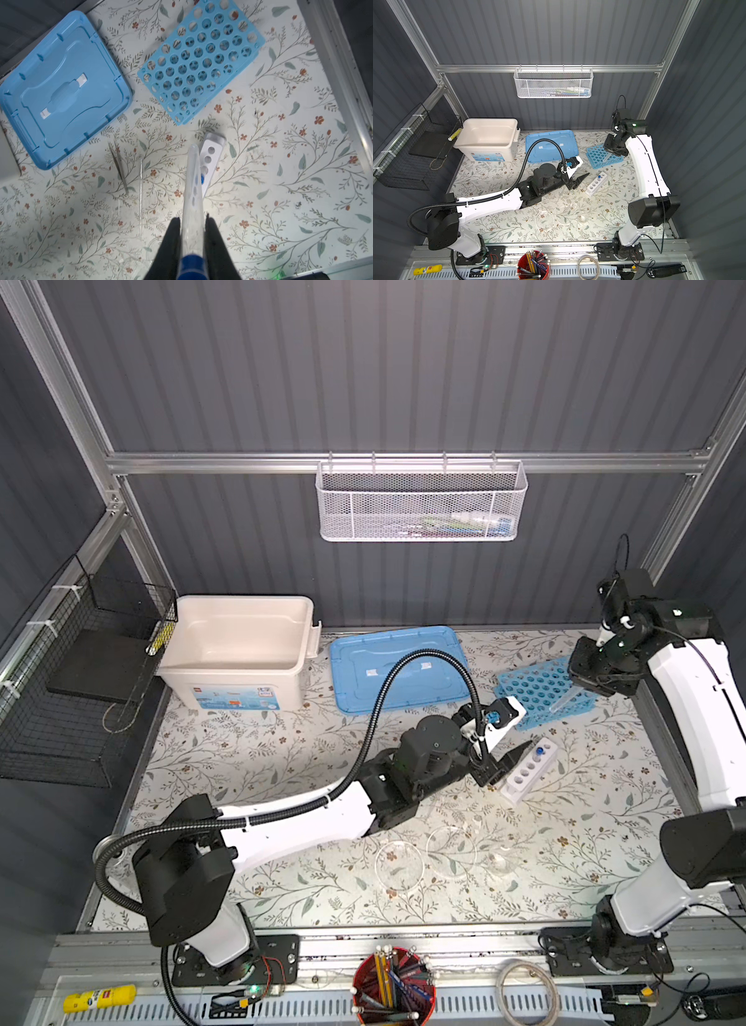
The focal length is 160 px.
depth reading for the point at (266, 117): 31.6 centimetres
line length the point at (33, 151) to the point at (195, 195): 53.4 centimetres
the point at (213, 149)/the point at (33, 151) closer to camera: the point at (213, 149)
camera range to the point at (195, 195): 11.2 centimetres
range offset the point at (152, 197) behind the point at (168, 80): 9.7 centimetres
distance the point at (266, 117) to the point at (152, 197): 31.4 centimetres
